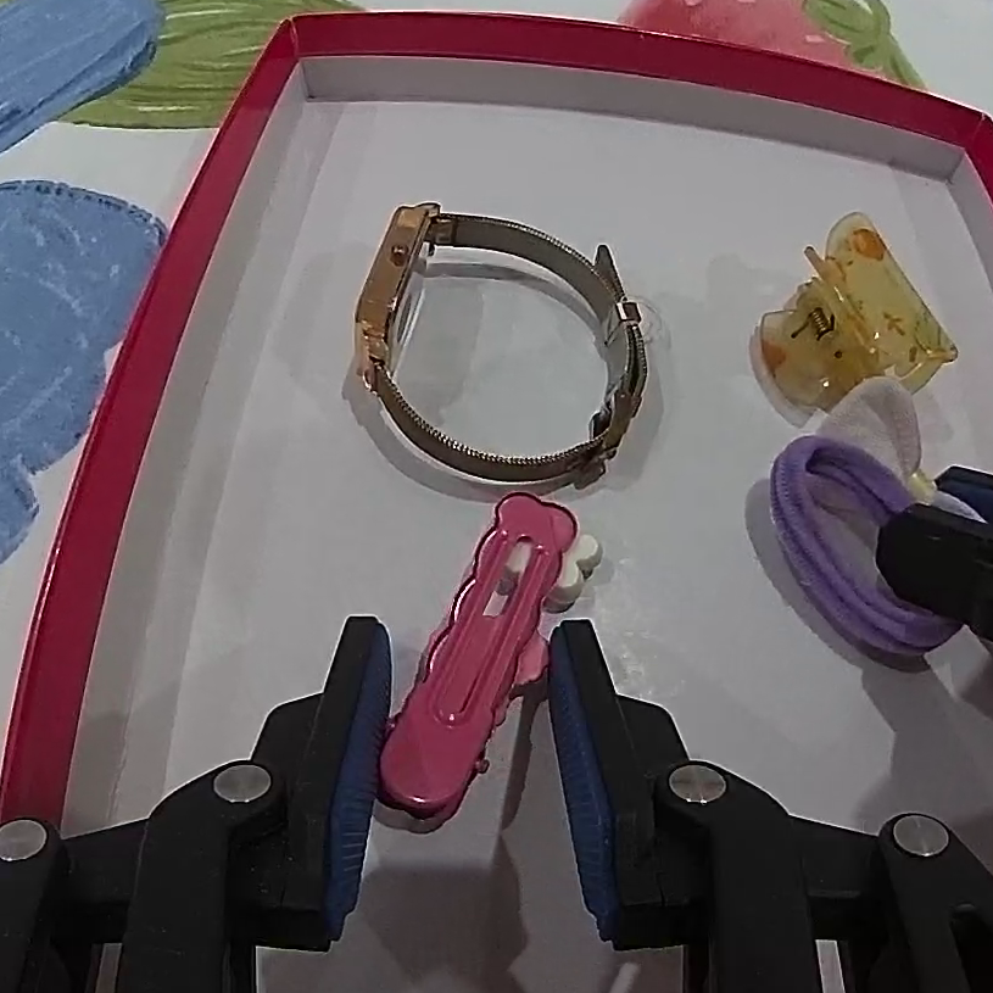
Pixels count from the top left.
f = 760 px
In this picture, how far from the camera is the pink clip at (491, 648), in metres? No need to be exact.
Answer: 0.12
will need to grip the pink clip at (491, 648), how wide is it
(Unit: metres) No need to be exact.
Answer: 0.02
